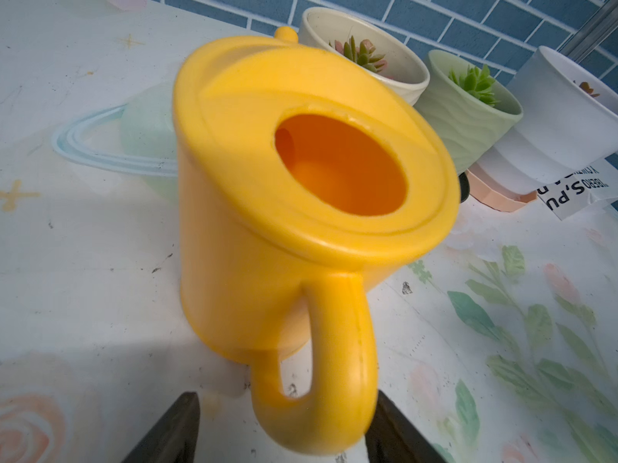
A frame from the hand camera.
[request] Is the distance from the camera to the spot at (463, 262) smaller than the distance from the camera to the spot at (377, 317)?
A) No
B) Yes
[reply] A
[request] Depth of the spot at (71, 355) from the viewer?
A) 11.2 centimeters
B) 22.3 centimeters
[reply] A
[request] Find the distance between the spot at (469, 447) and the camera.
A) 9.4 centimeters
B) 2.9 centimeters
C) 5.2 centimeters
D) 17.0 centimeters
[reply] D
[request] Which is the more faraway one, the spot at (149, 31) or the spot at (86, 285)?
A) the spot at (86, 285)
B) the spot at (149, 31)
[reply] B
